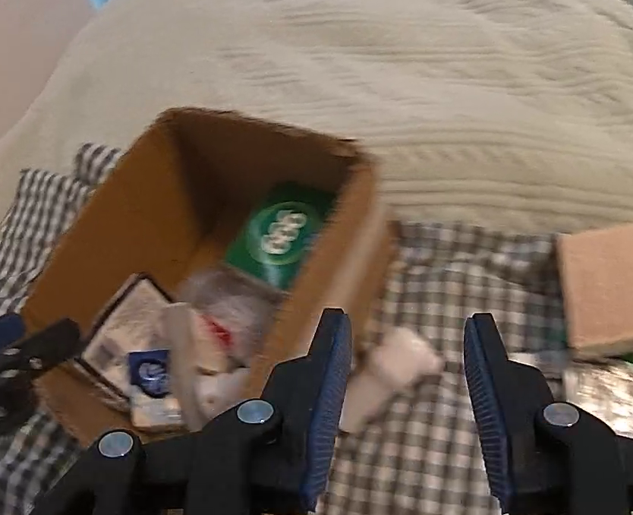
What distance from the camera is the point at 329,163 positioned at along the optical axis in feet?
1.145

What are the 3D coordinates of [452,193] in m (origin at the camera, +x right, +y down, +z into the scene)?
(0.126, -0.059, 0.420)

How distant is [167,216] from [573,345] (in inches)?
14.75

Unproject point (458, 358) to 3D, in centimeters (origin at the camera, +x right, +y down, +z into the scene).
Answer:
(11.4, 8.6, 37.2)

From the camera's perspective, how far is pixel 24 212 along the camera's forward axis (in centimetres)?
51.7

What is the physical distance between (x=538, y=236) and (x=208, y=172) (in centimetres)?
32.1

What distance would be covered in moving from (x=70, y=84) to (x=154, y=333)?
48.2 cm

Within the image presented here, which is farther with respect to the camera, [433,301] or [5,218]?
[5,218]

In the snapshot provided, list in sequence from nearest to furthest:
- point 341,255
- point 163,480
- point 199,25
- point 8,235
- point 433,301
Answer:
point 163,480 < point 341,255 < point 433,301 < point 8,235 < point 199,25

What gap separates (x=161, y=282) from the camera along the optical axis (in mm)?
452

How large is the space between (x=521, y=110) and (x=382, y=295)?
0.245 meters

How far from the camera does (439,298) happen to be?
0.395 meters

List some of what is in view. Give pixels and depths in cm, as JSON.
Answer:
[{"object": "green carton", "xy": [278, 233], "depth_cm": 37.7}, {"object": "white roll", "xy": [400, 365], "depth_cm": 36.4}, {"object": "tan carton", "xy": [613, 293], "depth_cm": 31.1}, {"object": "foil packet", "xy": [605, 392], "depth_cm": 31.6}, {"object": "pale quilt", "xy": [523, 58], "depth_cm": 48.3}, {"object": "open cardboard box", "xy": [120, 217], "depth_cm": 40.4}]

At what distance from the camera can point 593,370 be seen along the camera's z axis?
326 millimetres

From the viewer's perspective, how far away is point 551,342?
34.8 cm

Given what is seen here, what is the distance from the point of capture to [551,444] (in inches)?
2.73

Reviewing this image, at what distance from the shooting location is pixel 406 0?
0.578m

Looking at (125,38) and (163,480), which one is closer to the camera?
(163,480)
